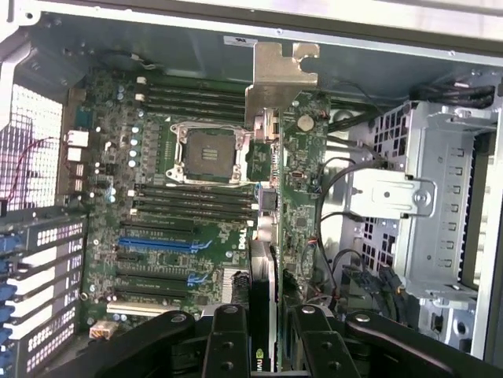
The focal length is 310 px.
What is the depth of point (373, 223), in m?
0.37
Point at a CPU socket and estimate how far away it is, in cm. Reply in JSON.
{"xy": [210, 155], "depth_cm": 38.0}
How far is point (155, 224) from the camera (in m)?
0.38
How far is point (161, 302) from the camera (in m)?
0.39
